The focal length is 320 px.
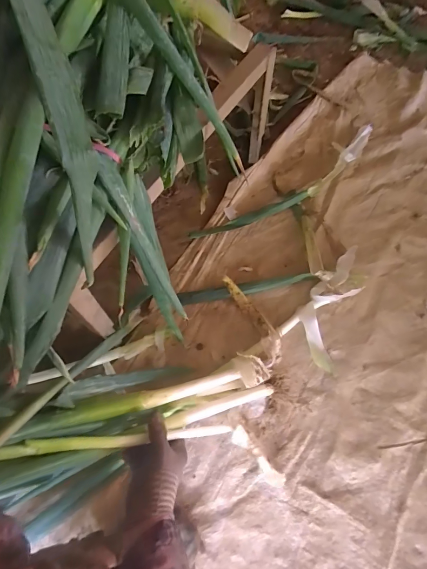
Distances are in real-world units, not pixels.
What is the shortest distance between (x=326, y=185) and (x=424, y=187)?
258mm

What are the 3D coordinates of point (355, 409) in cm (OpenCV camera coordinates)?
(26.9, 23.6, 60.9)

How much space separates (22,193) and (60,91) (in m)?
0.090

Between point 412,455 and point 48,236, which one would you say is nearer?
point 48,236

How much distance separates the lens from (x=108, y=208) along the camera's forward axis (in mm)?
347

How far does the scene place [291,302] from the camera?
26.76 inches

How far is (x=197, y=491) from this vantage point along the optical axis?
0.552m

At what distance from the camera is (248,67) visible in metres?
0.519

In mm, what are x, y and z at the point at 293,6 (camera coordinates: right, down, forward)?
(252, -874, 1011)

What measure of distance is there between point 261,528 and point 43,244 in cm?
55.3

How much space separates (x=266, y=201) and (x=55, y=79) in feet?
1.909

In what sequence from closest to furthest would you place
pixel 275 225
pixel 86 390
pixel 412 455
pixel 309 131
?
pixel 86 390
pixel 412 455
pixel 275 225
pixel 309 131

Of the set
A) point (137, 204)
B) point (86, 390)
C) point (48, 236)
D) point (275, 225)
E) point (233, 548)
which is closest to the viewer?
point (48, 236)

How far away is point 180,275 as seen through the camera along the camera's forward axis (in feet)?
2.284

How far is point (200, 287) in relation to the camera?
2.247 feet

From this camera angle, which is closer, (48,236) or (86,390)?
(48,236)

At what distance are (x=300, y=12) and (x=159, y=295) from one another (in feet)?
3.508

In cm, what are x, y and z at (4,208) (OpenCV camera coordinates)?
(-14.7, -5.3, 22.6)

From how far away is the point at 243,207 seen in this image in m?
0.765

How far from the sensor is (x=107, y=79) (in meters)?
0.330

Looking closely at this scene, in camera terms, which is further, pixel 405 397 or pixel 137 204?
pixel 405 397

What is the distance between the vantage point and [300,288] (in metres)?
0.685

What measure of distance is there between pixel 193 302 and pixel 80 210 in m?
0.404
